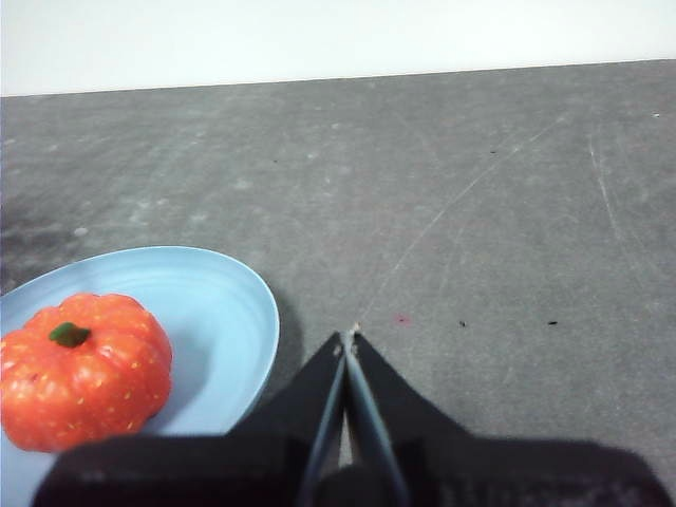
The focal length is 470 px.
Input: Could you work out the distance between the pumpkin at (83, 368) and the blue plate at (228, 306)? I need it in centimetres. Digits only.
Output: 10.8
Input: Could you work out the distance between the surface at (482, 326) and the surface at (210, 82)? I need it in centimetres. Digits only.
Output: 64.2
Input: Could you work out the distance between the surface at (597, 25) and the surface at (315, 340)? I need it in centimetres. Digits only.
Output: 64.5
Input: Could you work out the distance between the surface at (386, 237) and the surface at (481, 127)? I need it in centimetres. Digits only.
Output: 23.9
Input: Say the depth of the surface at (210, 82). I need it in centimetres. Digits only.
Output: 76.1
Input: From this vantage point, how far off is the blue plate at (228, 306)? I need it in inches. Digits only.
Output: 12.3
